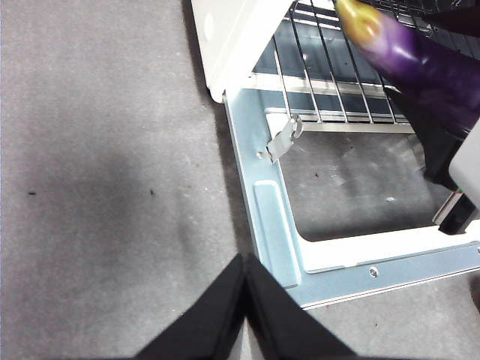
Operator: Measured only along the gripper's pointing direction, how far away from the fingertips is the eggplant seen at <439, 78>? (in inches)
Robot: 4.9 in
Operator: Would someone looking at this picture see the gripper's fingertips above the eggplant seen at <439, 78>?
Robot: no
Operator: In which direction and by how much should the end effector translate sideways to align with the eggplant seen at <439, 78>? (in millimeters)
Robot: right by 123 mm
